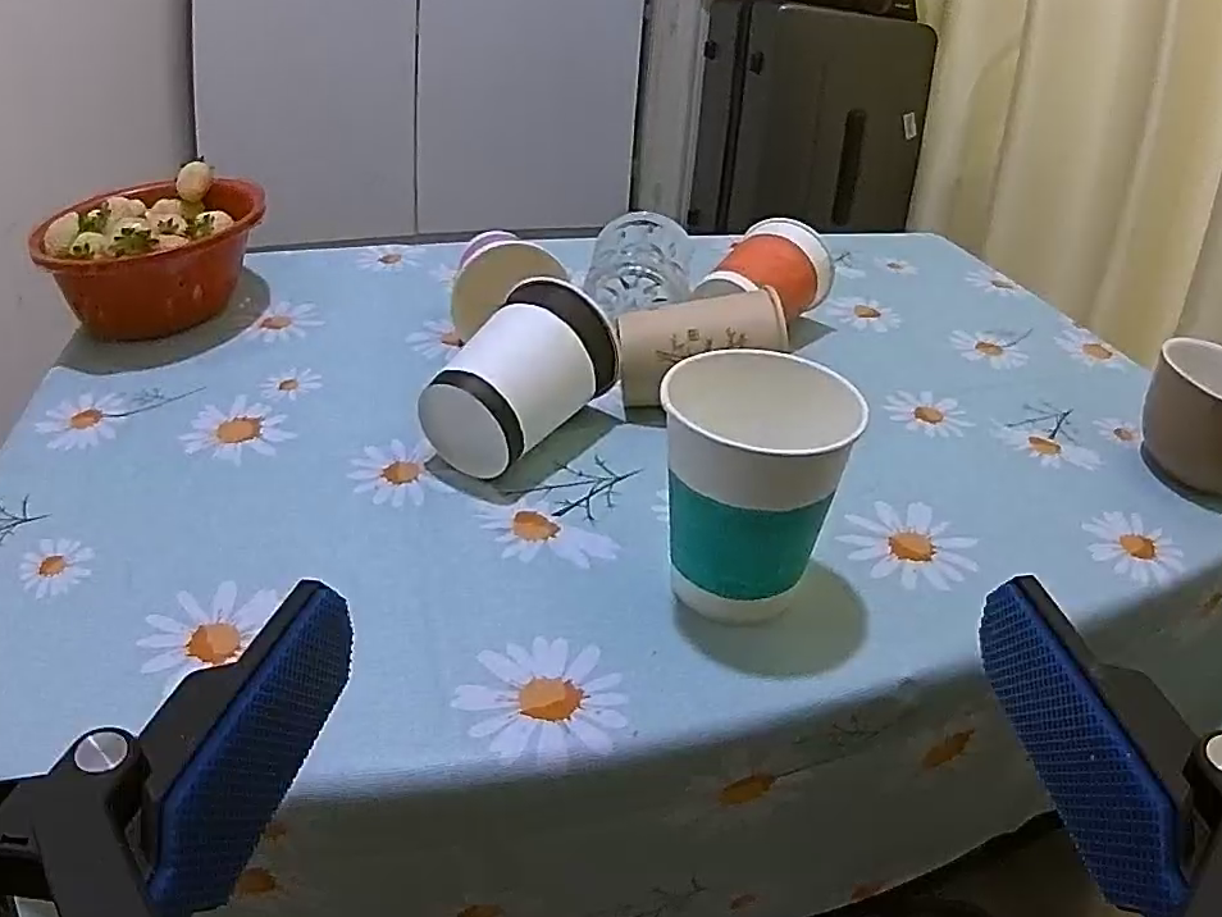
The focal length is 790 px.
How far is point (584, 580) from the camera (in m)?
0.319
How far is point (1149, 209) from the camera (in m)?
1.003
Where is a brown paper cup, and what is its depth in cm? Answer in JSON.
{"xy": [670, 334], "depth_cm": 41.9}
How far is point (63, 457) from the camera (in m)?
0.332
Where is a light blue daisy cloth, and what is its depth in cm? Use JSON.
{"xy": [556, 779], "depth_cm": 23.6}
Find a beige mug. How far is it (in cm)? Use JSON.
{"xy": [1218, 415], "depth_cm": 37.2}
